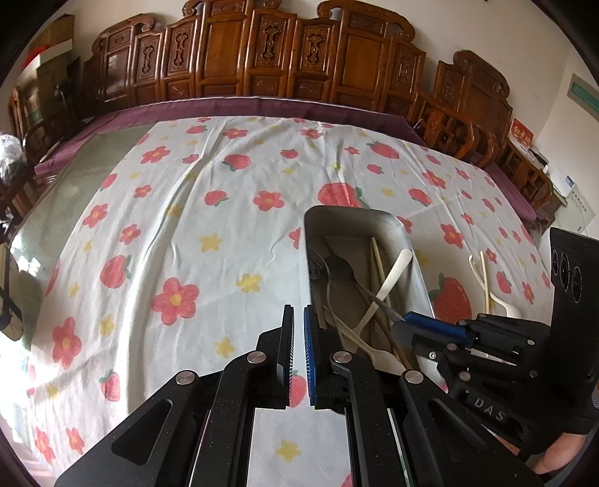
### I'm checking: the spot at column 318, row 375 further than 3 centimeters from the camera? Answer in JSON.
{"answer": true}

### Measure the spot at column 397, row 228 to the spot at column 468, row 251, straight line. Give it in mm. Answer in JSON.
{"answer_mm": 195}

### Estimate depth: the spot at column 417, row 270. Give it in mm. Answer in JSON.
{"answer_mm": 219}

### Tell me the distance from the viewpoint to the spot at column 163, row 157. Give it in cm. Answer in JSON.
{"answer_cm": 37.0}

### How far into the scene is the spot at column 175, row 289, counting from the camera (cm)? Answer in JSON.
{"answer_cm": 22.7}

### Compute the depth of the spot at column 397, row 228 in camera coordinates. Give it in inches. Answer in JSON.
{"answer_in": 10.2}

